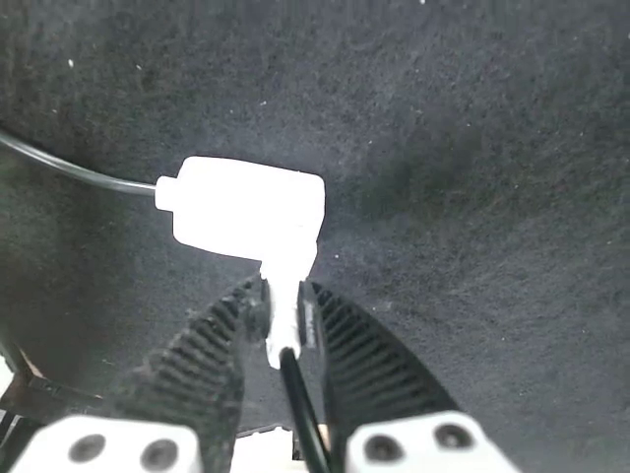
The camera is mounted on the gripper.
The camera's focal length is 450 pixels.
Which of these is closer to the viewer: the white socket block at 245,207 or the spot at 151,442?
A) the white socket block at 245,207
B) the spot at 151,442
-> B)
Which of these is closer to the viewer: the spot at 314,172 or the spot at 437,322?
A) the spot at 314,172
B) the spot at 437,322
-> A)
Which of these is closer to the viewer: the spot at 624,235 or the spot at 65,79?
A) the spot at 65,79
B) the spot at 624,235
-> A)
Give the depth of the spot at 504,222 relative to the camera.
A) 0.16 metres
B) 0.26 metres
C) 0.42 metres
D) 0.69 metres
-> A)
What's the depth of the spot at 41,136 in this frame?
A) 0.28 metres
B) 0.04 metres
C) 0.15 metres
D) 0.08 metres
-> C)
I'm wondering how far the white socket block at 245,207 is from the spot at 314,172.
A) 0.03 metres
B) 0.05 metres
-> A)
